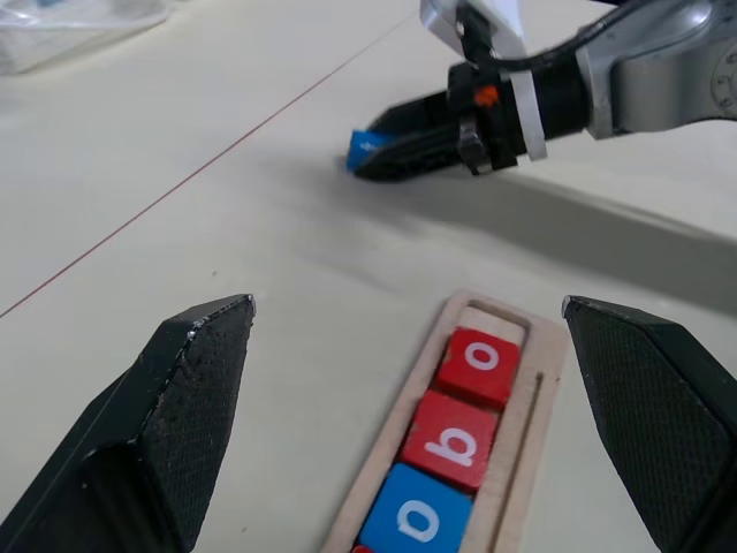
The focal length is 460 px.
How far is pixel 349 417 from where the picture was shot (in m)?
0.186

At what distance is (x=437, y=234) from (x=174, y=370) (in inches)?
8.15

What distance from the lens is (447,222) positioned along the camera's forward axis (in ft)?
0.869

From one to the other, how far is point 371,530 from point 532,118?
8.07 inches

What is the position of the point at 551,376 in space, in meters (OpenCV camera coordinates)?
(0.081, 0.043, 0.201)

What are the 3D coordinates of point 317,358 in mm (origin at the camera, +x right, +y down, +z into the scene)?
(-23, 36, 203)

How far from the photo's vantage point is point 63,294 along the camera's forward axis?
0.208 meters

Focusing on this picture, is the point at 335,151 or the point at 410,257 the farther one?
the point at 335,151

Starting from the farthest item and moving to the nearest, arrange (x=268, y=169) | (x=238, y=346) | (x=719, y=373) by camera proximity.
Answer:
(x=268, y=169) > (x=238, y=346) > (x=719, y=373)

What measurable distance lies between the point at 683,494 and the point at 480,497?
110 mm

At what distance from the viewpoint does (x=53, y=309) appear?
20.3 centimetres

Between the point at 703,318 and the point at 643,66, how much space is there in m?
0.128

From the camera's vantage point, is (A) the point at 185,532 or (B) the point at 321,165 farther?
(B) the point at 321,165

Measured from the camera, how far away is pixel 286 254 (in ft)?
0.778

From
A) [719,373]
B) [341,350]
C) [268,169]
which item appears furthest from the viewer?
[268,169]

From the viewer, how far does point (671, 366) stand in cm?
6.7

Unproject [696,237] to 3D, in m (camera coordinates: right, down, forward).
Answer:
(0.197, -0.024, 0.270)

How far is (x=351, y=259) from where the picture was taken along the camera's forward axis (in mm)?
241

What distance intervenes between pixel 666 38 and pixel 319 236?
189mm

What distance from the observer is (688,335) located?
0.240 feet

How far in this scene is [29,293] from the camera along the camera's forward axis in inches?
8.14

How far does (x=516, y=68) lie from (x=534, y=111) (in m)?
0.030

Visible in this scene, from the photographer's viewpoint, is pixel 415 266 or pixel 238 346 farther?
pixel 415 266
